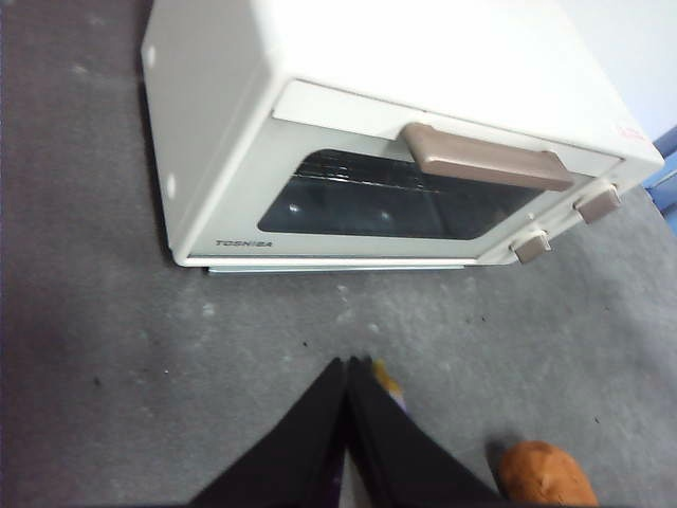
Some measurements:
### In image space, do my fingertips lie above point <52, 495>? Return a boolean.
True.

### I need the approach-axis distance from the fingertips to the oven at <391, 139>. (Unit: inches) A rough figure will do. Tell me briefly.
Around 7 in forward.

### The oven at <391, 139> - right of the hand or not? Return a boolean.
True

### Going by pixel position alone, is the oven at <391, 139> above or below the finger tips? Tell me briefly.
The oven at <391, 139> appears above the finger tips in the photo.

